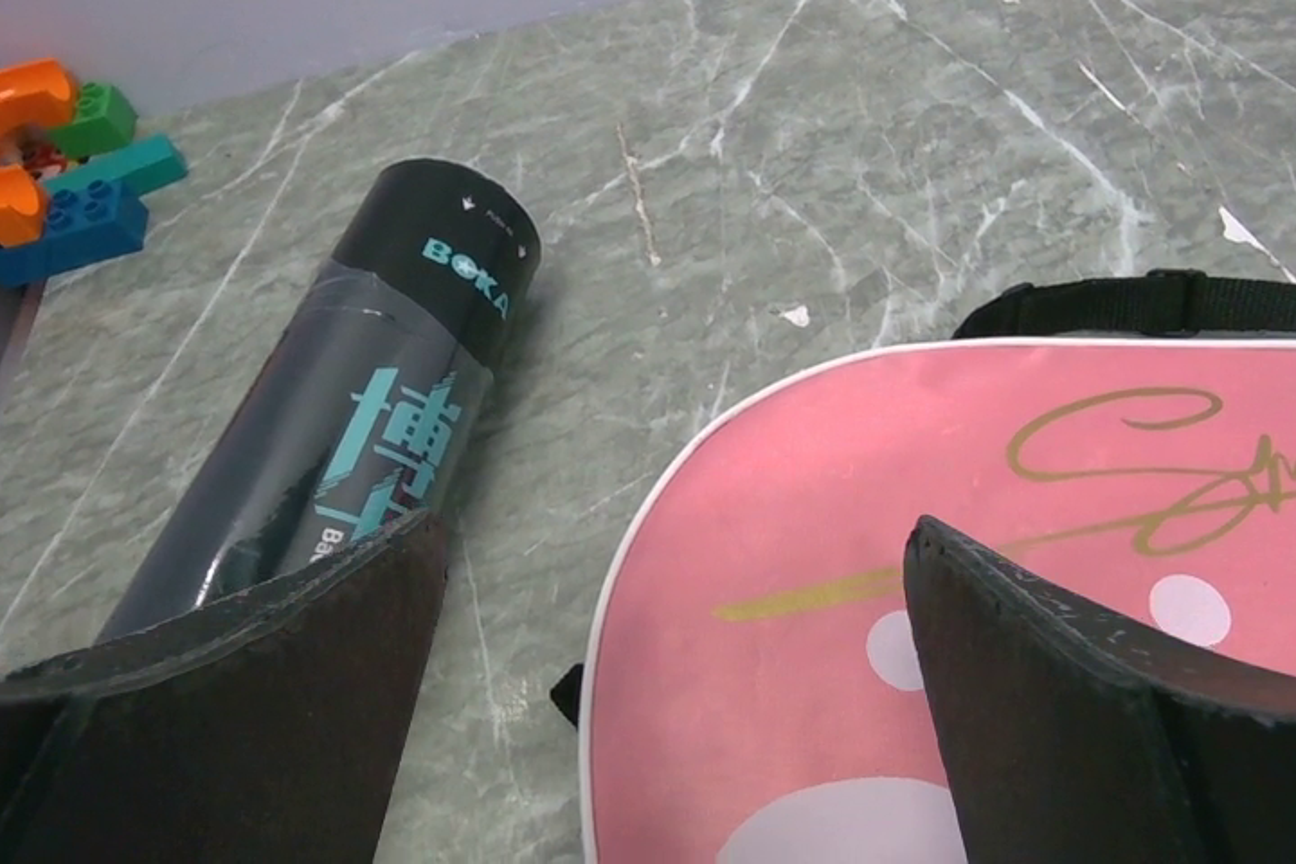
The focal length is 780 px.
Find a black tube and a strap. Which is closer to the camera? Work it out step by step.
Black tube: pixel (341, 445), depth ≈ 21.6 cm
Strap: pixel (1172, 301), depth ≈ 27.1 cm
Depths: 21.6 < 27.1
Closer to the camera: black tube
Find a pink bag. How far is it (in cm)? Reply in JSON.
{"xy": [1221, 481], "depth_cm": 21.3}
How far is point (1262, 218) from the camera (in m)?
0.306
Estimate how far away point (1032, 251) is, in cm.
30.9
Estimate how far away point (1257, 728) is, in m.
0.054
